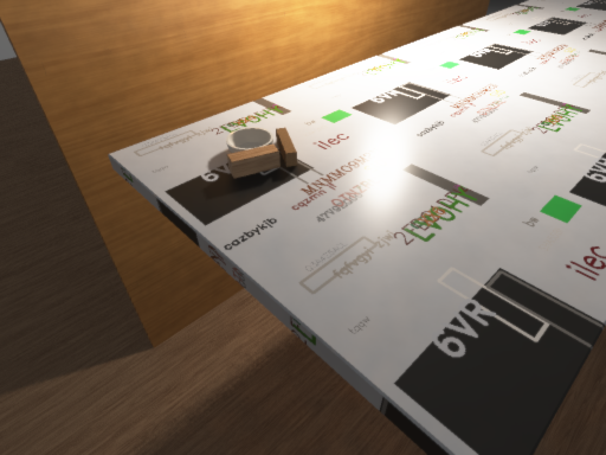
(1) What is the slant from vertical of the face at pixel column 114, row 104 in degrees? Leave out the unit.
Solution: 0
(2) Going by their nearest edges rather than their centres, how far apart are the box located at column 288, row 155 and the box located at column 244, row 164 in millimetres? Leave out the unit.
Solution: 9
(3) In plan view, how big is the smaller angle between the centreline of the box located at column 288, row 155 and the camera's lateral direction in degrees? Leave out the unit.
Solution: 77
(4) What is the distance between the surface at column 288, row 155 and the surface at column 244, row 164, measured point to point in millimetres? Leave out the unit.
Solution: 65
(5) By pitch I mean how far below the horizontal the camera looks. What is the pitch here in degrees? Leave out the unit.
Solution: 40
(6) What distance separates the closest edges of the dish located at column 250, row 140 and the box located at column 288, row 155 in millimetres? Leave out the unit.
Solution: 8
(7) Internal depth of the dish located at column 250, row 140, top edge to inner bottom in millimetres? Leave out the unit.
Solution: 20
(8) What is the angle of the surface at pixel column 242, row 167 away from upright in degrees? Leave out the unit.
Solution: 0
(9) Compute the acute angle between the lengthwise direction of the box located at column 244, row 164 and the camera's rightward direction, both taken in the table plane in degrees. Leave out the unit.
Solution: 24
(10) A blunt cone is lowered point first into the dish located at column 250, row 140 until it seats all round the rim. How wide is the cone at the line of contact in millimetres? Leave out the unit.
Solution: 65
